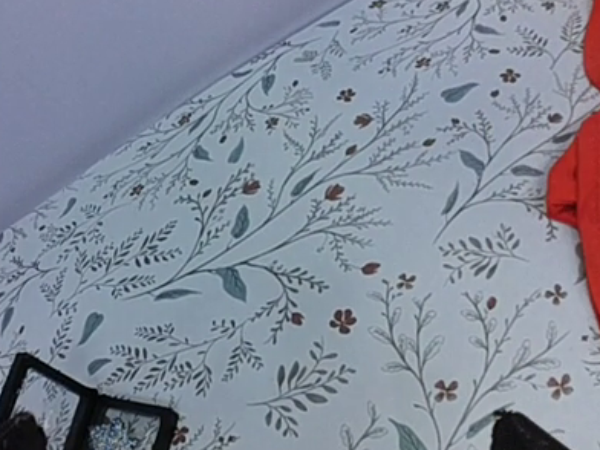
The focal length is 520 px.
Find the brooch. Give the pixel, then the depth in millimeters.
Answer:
[107,441], 308 millimeters

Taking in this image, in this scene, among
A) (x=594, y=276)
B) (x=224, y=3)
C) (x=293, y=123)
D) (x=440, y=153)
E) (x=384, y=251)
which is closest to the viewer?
(x=594, y=276)

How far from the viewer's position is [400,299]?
12.33 inches

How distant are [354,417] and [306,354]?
0.052m

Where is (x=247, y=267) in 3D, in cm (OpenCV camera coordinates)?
(-3.8, 3.0, 37.2)

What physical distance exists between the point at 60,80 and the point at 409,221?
1.230ft

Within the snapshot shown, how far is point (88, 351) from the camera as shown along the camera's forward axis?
37.8 cm

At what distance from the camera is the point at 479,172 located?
344mm

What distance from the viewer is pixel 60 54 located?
465 millimetres

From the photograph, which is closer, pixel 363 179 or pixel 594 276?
pixel 594 276

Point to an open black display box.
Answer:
(26,397)

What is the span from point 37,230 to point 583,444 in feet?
1.690

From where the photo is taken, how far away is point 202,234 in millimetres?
409

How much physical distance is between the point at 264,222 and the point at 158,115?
0.791ft

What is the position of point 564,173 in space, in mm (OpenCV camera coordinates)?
(164, -29, 296)

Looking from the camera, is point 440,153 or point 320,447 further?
point 440,153

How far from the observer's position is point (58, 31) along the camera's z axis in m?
0.451

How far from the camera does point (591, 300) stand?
26.2 centimetres

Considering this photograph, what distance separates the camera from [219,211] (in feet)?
1.368
